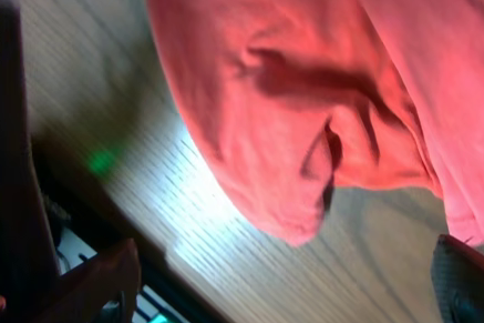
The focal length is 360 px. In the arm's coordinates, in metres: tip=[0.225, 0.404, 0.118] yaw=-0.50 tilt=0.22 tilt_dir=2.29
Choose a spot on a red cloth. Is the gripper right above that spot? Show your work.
Red cloth: at (385, 61)
Where the gripper would land: (324, 129)
Offset right in the image ~ 0.030 m
Offset up in the image ~ 0.036 m
Image right, in the arm's axes = (cos(yaw), sin(yaw)) = (cos(-0.50), sin(-0.50)) = (0.878, -0.479)
Image up, in the arm's axes = (-sin(yaw), cos(yaw)) = (0.479, 0.878)
Move = offset right * image right + offset up * image up = 0.030 * (0.878, -0.479) + 0.036 * (0.479, 0.878) = (0.044, 0.017) m
Goal = tip + move = (0.225, 0.404) + (0.044, 0.017) = (0.269, 0.421) m
Distance to move = sqrt(0.044**2 + 0.017**2) = 0.047 m
Lined up (within 0.02 m)? 0.047 >= 0.02, so no
